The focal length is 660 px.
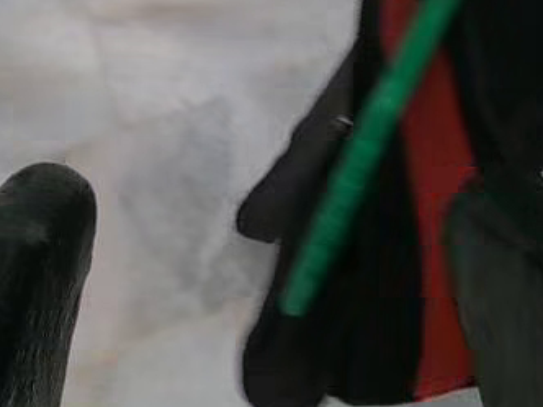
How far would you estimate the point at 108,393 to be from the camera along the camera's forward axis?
686mm

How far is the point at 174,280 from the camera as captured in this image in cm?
71.3

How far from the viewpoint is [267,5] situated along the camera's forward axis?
2.640 ft

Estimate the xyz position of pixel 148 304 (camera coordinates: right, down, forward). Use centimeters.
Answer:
(-13.3, 10.9, 70.7)

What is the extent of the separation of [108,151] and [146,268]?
0.491ft

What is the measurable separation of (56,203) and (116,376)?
64.5 centimetres

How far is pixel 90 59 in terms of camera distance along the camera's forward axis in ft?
2.613

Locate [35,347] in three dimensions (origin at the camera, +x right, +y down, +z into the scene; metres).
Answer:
(-0.025, 0.015, 0.068)

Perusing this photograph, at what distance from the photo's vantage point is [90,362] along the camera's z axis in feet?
2.274

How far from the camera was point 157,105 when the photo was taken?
77.4cm

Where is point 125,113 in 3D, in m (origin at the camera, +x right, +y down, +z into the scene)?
(-0.175, -0.107, 0.774)

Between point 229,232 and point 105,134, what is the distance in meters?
0.193

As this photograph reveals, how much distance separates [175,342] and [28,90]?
361 millimetres

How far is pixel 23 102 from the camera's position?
2.575ft

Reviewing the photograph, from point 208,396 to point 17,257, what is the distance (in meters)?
0.646

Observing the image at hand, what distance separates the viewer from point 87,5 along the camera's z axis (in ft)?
2.678

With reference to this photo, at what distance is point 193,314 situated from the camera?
2.305 ft

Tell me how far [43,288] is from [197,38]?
2.493 feet
